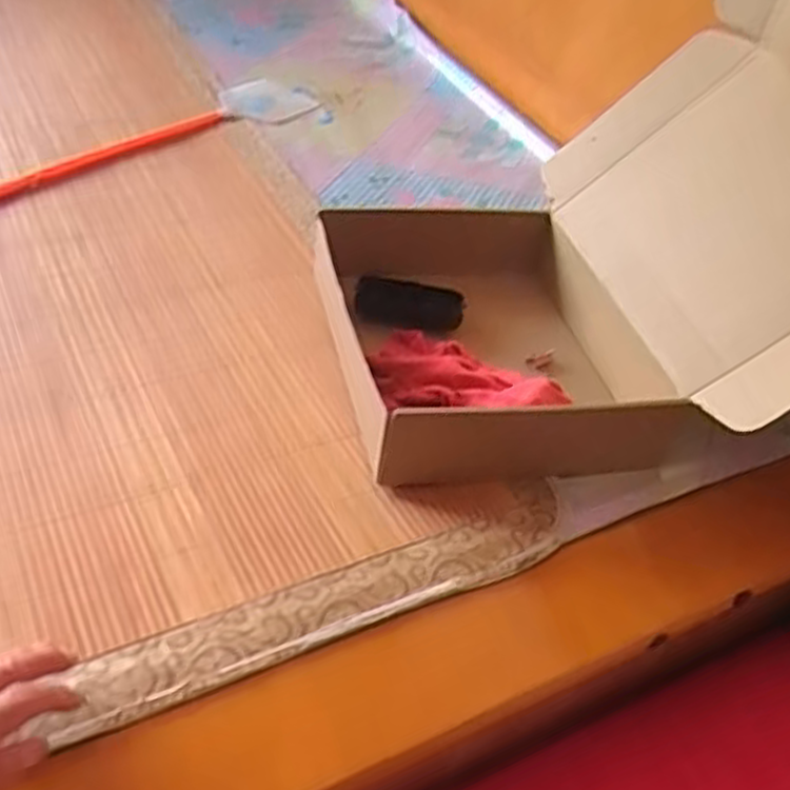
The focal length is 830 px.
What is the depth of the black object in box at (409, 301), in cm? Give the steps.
Edge pixels: (354, 297), (463, 312)
Real span: about 11.5 cm
Apparent span = sqrt((463 - 354)^2 + (312 - 297)^2) = 110 px
Distance from the camera = focal length * real span / apparent span = 830 * 11.5 / 110 = 86.8 cm
